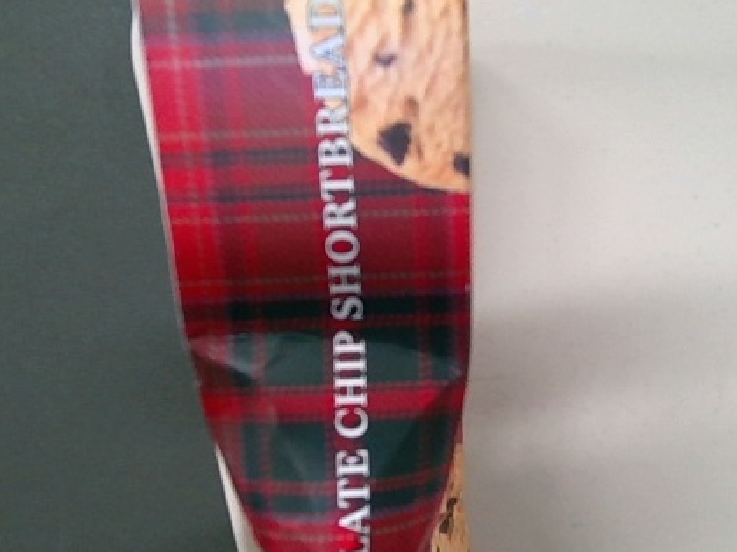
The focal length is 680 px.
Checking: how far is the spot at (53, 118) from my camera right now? 0.204 meters
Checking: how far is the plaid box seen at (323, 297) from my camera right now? 0.088 meters
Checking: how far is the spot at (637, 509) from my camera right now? 0.203 meters
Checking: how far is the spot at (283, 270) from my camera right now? 0.088 meters
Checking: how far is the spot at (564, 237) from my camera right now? 0.194 meters
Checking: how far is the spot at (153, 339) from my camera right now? 0.211 meters
